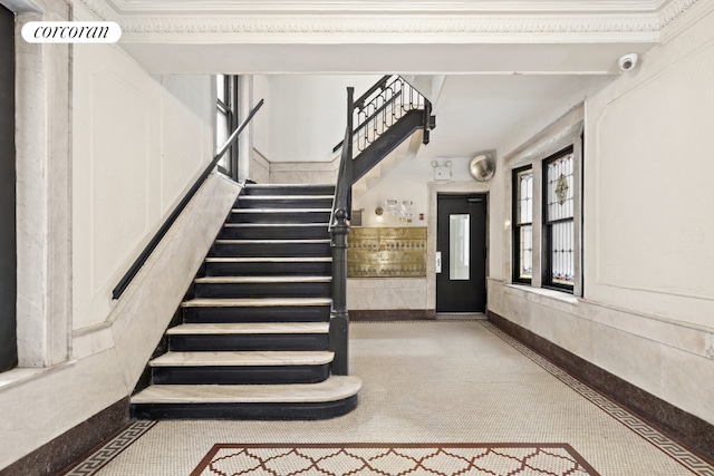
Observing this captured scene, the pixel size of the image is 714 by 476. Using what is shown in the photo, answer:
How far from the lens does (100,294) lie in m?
2.41

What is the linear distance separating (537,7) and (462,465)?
261 centimetres

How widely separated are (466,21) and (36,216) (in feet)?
8.40

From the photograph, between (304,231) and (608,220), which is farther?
(304,231)

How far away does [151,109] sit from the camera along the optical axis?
296 centimetres

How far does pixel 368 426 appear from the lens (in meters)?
2.55

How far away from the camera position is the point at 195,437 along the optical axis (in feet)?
7.90

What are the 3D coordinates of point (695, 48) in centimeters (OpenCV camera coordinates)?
(188, -106, 228)

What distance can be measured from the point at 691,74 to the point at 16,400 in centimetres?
377

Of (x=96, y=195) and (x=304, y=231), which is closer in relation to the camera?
(x=96, y=195)

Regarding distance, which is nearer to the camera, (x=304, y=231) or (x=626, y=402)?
(x=626, y=402)

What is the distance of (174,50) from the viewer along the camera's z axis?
8.60ft

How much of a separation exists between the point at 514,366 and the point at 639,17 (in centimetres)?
293

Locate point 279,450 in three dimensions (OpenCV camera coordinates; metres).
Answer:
(-0.43, 1.18, 2.26)

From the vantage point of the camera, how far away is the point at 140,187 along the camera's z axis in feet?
9.25

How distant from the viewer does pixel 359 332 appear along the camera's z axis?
542 cm

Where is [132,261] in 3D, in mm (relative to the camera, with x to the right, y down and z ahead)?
(-1496, 156, 2725)

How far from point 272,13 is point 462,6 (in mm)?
1143

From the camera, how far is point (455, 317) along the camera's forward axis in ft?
21.5

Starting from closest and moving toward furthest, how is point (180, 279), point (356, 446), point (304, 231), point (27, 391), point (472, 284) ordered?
point (27, 391) < point (356, 446) < point (180, 279) < point (304, 231) < point (472, 284)

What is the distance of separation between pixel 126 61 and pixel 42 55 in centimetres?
73

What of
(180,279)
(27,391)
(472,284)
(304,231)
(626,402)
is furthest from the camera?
(472,284)

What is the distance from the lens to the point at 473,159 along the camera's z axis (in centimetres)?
625
